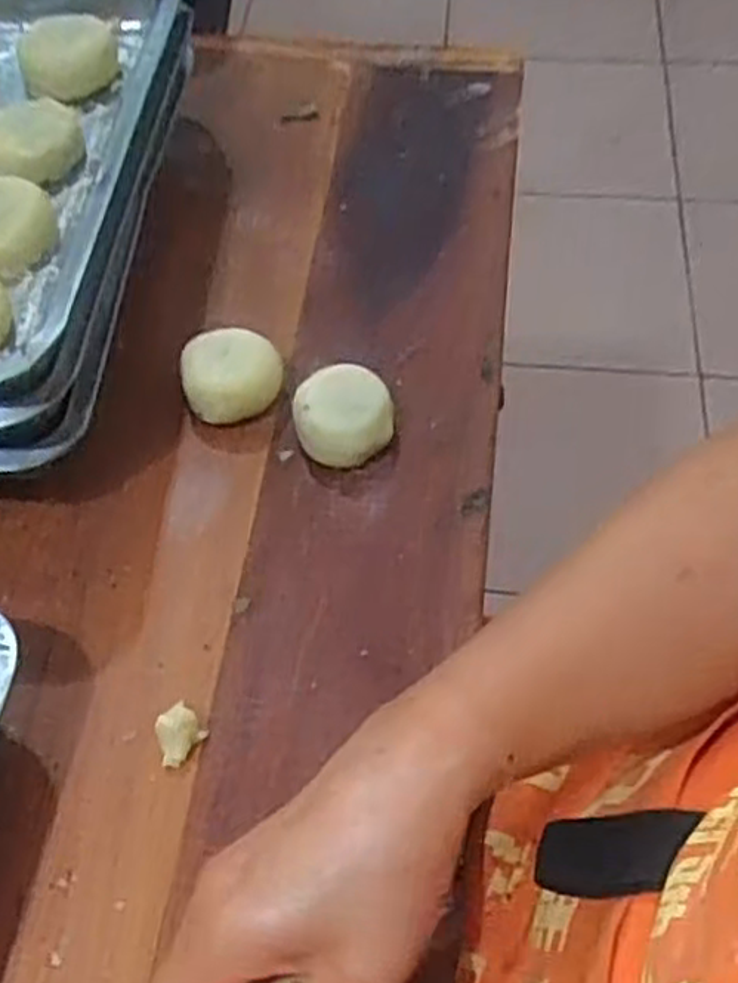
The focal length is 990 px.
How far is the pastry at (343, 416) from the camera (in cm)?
52.6
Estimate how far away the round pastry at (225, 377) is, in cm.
54.3
